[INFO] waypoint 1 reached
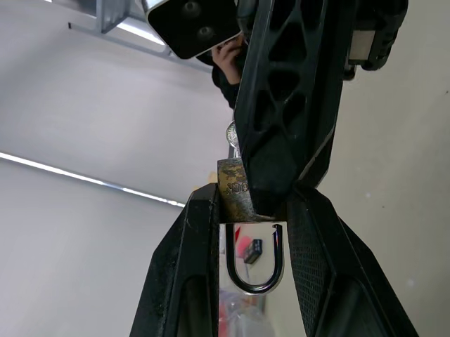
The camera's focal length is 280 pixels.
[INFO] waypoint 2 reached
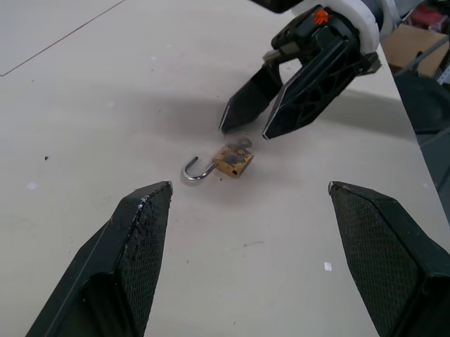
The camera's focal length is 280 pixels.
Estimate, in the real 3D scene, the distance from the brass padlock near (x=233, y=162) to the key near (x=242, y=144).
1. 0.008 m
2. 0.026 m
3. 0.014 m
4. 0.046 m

2.

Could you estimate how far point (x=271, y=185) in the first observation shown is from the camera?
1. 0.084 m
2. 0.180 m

1.

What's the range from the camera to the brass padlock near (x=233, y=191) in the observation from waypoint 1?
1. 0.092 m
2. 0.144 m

1.

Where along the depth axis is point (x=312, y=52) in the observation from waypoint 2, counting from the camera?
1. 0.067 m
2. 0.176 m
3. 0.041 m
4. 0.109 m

2.

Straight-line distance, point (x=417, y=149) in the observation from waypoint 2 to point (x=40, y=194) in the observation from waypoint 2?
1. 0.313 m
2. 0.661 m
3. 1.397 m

1.

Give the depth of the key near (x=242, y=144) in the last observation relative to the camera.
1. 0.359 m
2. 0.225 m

2.

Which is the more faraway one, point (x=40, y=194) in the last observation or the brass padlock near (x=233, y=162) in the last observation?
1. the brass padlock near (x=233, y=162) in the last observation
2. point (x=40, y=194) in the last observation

1.

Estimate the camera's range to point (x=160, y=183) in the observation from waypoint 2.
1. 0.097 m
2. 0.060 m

1.

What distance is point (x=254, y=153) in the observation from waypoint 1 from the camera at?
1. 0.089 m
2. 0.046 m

1.

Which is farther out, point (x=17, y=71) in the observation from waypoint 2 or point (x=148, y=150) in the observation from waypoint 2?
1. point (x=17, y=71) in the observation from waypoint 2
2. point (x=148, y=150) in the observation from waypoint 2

1.

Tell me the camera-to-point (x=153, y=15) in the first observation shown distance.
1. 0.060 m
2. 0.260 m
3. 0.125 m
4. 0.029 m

3.

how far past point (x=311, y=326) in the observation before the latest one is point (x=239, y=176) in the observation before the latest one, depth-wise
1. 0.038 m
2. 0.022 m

2.

